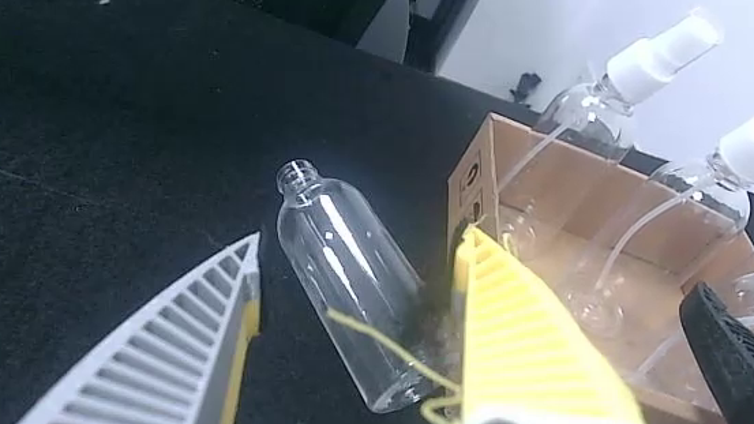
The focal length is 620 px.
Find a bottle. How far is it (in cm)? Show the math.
Position in the image: (352, 267)
Endpoints: (313, 303), (402, 254)
Size in pixels = √((402 - 313)² + (303 - 254)²) = 102 px
Physical size ≈ 4.1 cm
Depth = focal length × physical size / size in pixels = 620 × 4.1 / 102 = 24.9 cm
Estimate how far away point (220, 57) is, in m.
0.379
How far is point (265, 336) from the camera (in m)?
0.243
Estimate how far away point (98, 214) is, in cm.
26.0
